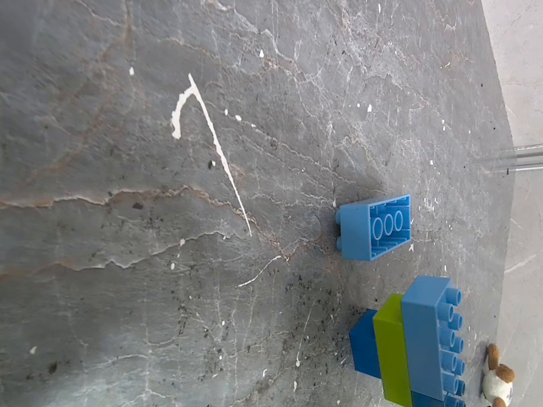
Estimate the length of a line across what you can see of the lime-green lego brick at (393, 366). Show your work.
True span ≈ 6.8 cm
Opposite edges: (386, 300), (397, 403)
Span in pixels = √((397 - 386)² + (403 - 300)²) = 104 px
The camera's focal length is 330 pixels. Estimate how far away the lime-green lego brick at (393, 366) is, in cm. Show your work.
Depth = focal length × true span / span in pixels = 330 × 6.8 / 104 = 21.6 cm
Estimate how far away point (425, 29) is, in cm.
30.4
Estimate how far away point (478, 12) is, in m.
0.431
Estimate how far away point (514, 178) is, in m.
0.702
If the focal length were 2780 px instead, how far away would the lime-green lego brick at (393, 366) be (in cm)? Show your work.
Depth = focal length × true span / span in pixels = 2780 × 6.8 / 104 = 181.8 cm
